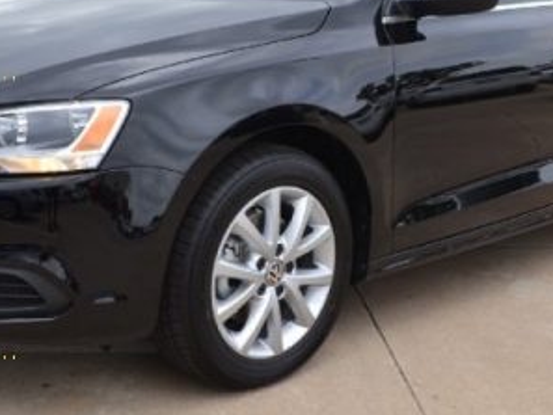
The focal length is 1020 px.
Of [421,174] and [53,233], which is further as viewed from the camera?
[421,174]

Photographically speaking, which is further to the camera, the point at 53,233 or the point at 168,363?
the point at 168,363

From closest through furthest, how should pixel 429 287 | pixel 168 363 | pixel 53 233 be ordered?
pixel 53 233
pixel 168 363
pixel 429 287

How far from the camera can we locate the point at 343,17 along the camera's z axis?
10.4 feet

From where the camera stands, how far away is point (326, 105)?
3015 millimetres

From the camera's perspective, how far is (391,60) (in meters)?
3.24

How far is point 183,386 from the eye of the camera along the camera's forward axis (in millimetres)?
3045

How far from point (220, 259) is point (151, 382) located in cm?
49

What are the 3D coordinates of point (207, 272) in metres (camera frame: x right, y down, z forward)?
(-0.19, 0.17, 2.77)

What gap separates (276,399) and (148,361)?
462 mm

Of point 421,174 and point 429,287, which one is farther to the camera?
point 429,287

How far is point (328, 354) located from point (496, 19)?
133 cm

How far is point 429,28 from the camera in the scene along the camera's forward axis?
11.1ft

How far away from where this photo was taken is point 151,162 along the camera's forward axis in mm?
2614

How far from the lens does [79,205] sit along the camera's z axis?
2556 millimetres

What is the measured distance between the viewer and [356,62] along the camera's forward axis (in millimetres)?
3130

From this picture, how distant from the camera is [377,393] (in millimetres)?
3053

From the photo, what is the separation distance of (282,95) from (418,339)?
106 centimetres

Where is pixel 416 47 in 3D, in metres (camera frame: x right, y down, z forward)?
(0.45, -0.52, 3.31)

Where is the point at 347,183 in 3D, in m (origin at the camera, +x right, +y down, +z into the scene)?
(0.22, -0.08, 3.23)

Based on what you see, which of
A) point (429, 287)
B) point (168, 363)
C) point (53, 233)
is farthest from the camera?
point (429, 287)

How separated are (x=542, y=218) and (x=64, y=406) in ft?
6.74

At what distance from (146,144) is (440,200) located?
1263 mm
